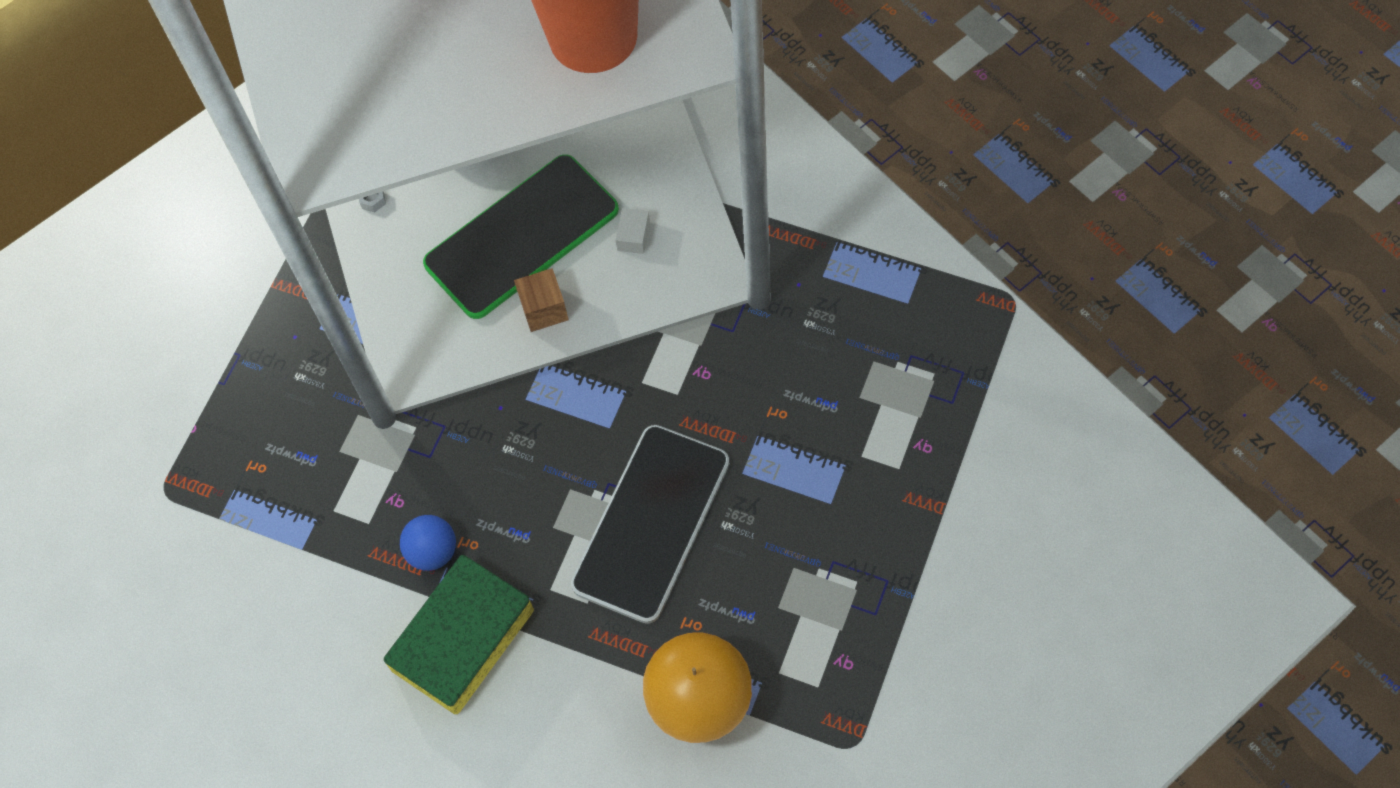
distance from camera to the sponge @ (459,634)? Round it.
=> 1.2 metres
Say the depth of the cube @ (541,300). Round it.
=> 1.3 metres
Depth check: is the spot at (679,9) in front of the spot at (633,239) from the camera's point of view? True or false?
=> True
I'd like the distance from the camera to the ball @ (427,542). Round it.
=> 1.3 metres
depth from camera for the spot at (1378,316)
Round it.
=> 2.1 metres
How far is it from the cube @ (541,300) over to the sponge @ (459,634)? Round it.
=> 0.3 metres
